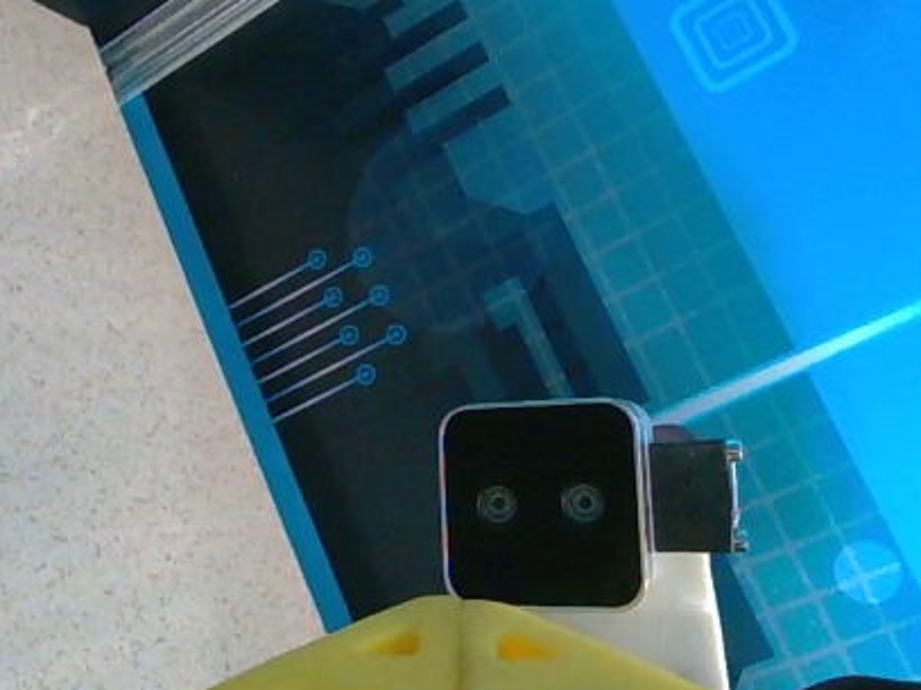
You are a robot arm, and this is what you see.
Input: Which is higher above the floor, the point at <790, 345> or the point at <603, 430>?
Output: The point at <790, 345>.
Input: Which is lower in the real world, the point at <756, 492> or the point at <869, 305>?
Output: The point at <756, 492>.
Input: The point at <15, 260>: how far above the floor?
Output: 0.0 cm.
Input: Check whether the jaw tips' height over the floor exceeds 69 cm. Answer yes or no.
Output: No.
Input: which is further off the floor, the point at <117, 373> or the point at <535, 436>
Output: The point at <535, 436>.
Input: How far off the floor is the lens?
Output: 36.4 cm.
